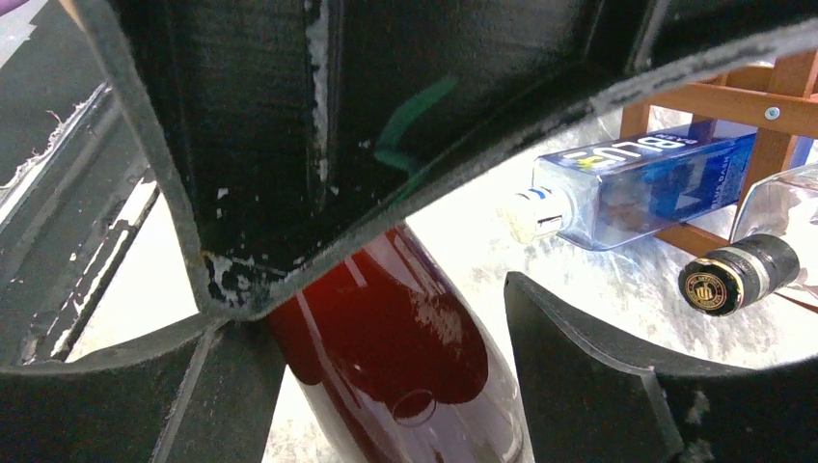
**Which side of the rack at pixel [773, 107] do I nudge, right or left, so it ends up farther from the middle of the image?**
left

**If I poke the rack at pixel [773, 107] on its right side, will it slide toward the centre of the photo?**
yes

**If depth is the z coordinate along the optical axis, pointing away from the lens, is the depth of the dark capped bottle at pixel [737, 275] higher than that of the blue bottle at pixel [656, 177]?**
no

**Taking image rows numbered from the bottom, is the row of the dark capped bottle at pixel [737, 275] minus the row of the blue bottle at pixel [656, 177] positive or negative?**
negative

